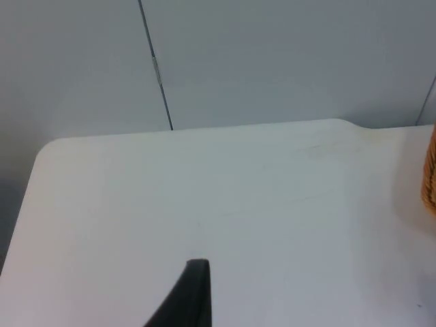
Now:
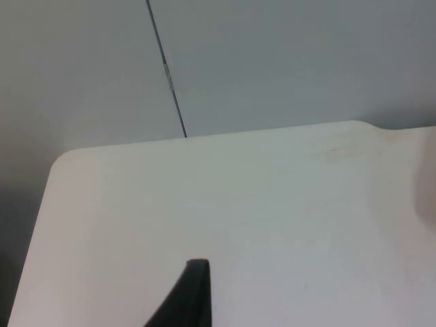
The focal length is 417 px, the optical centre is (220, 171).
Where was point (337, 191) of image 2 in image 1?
[318, 187]
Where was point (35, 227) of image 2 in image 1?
[20, 216]
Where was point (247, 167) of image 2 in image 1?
[232, 161]
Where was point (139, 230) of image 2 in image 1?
[124, 220]
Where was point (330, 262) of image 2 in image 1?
[309, 254]
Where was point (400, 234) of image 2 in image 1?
[377, 228]
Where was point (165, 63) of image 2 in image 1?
[154, 56]
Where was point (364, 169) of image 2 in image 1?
[344, 166]
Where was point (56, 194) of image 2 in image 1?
[41, 183]
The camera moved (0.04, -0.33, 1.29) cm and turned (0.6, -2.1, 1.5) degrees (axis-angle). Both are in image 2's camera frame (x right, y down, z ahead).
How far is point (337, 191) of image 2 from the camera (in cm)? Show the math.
In image 1: (318, 187)
Lens distortion: small
Corrected for the turn = (318, 187) rotated by (-0.6, 2.1, -1.5) degrees = (335, 189)
Disparity in x = 335 − 337 = -2 px, too small to triangulate
Estimated depth ≈ 58.3 cm
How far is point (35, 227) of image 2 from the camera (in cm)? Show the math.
In image 1: (20, 216)
Lens distortion: small
Corrected for the turn = (20, 216) rotated by (-0.6, 2.1, -1.5) degrees = (40, 225)
Disparity in x = 40 − 35 = 5 px, too small to triangulate
Estimated depth ≈ 60.1 cm
